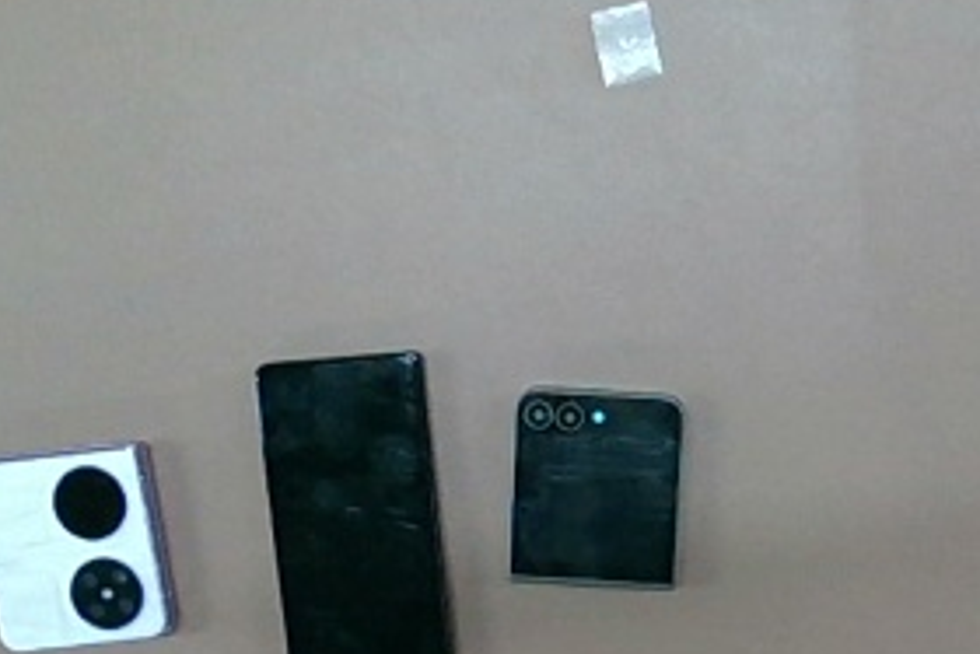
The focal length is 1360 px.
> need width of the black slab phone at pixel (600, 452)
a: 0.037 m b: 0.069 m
b
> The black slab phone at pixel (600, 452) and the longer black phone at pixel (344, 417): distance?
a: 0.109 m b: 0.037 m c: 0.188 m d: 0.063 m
a
